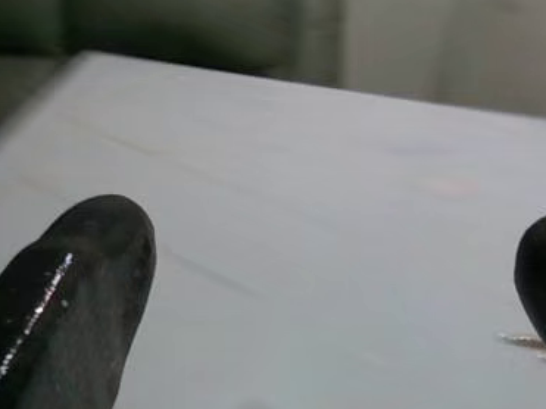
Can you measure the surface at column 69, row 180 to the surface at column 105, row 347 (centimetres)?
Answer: 39.4 cm.
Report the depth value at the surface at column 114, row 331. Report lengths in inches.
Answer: 3.3 in.
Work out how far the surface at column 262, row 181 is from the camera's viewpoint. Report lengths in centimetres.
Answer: 50.6 cm.
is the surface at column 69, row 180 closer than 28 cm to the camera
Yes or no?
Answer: No.
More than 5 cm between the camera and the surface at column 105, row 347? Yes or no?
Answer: Yes.
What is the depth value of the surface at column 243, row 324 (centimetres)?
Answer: 31.5 cm.
